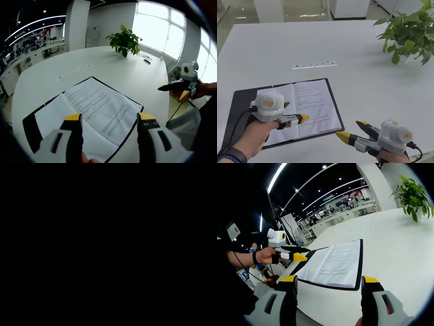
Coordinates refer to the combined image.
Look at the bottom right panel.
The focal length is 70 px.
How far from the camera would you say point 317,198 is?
14.910 ft

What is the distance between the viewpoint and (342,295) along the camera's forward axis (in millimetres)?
188

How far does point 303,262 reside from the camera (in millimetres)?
539

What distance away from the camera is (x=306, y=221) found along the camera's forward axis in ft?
17.746

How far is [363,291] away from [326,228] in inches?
112.30

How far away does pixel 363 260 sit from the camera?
270mm

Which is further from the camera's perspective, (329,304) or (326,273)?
(326,273)

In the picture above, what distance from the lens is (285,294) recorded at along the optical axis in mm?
47

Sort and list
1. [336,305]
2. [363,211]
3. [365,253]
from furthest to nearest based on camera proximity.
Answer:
[363,211] → [365,253] → [336,305]

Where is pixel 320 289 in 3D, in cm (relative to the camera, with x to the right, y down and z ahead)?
(-3.2, 17.2, 24.9)

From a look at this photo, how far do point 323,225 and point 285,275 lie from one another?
2531 millimetres

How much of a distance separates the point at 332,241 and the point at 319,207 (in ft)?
19.207

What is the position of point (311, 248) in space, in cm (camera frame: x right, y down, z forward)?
(-17.9, 2.8, 73.4)

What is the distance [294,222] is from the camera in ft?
14.479

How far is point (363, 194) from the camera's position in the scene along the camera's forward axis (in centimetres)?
482.3

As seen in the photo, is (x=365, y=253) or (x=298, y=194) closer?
(x=365, y=253)

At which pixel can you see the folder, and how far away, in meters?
[335, 261], 0.345 meters

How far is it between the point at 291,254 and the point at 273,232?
0.389 ft
